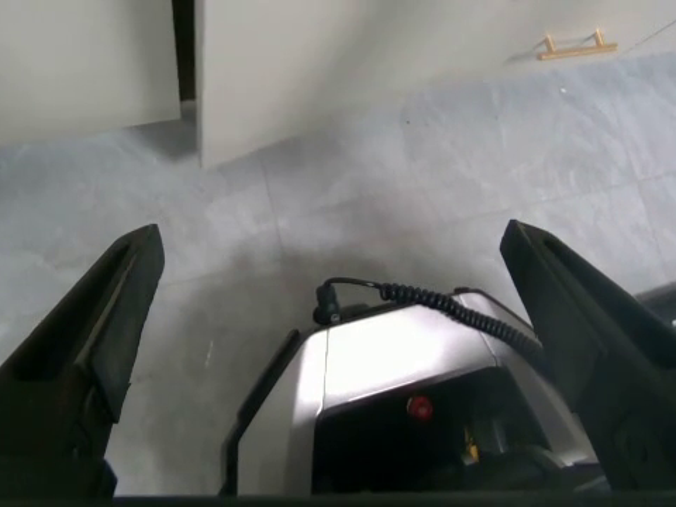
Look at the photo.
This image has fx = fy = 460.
More than 2 m between the camera and the grey tiled floor @ x=417, y=183?
Answer: No.
Looking at this photo, what's the depth of the spot at pixel x=380, y=240?
Answer: About 0.838 m.
i need the depth for the spot at pixel x=547, y=34
Answer: About 0.756 m.
Work out how far the spot at pixel x=585, y=38 is from the camera's viewpoint.
Answer: About 0.829 m.
